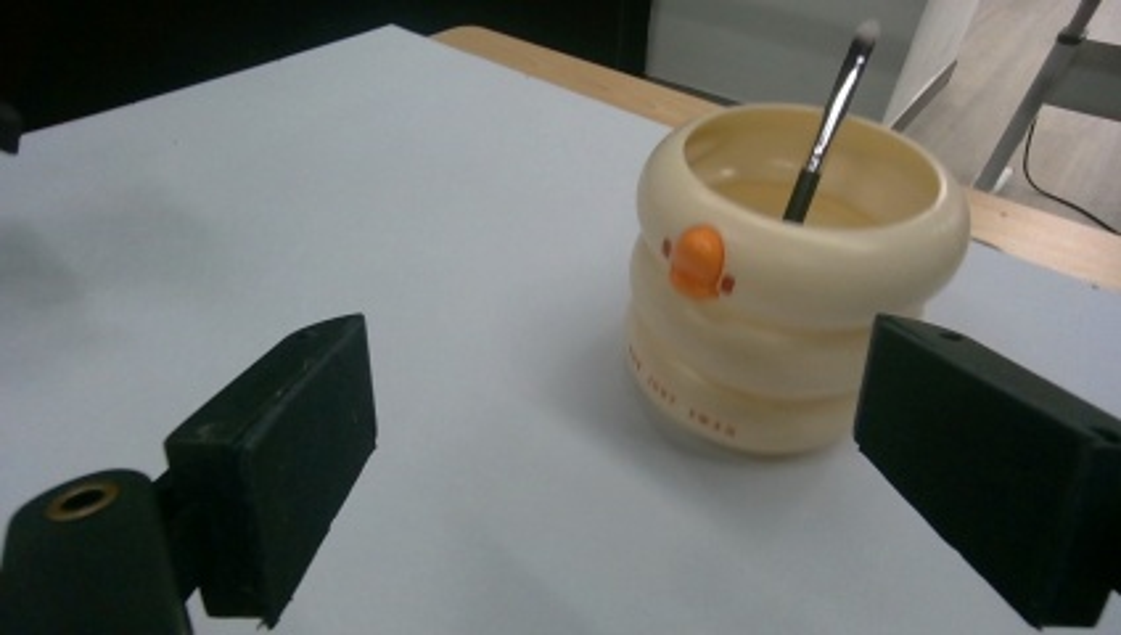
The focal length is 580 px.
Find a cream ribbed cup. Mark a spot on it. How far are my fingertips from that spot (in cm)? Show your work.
Where the fingertips would meet: pixel (605, 350), depth ≈ 11.2 cm
Cream ribbed cup: pixel (786, 281), depth ≈ 15.9 cm
Ahead = object depth - fingertip depth = 15.9 - 11.2 = 4.7 cm
Right of the fingertips ≈ 5.4 cm
Down from the fingertips ≈ -1.6 cm
Total distance = sqrt(ahead^2 + right^2 + down^2) = sqrt(4.7^2 + 5.4^2 + (-1.6)^2) = 7.3 cm
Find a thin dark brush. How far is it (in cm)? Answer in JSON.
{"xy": [826, 120], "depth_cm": 18.3}
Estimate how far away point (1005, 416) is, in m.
0.070
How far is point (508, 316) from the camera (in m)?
0.275
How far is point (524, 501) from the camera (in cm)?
20.7
